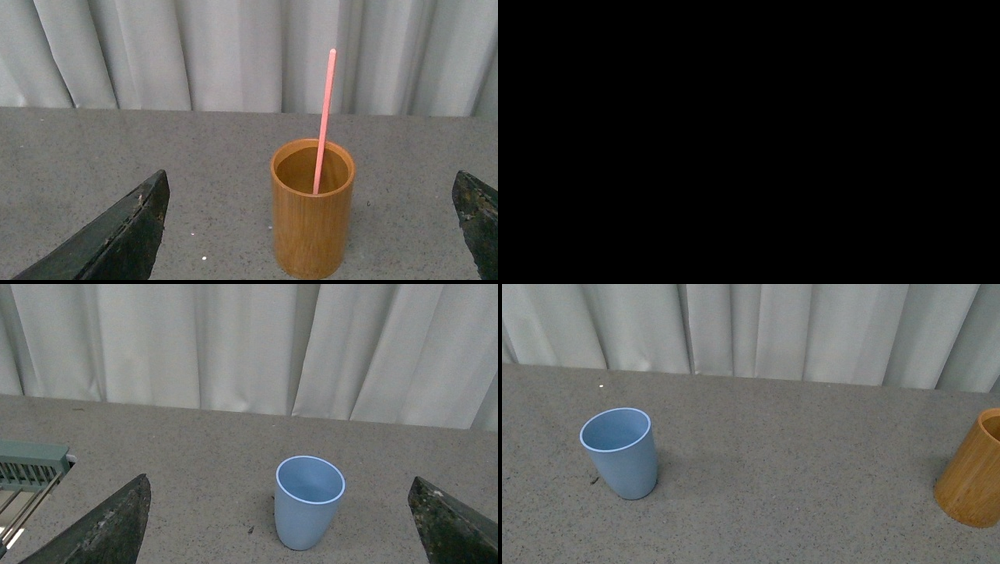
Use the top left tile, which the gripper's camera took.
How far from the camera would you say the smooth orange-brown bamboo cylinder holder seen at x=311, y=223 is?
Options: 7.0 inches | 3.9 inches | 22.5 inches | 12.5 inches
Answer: 12.5 inches
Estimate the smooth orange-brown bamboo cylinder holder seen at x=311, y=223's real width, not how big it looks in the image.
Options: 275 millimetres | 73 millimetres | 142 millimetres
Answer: 73 millimetres
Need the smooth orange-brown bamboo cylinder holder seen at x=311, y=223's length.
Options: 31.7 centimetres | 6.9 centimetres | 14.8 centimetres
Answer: 14.8 centimetres
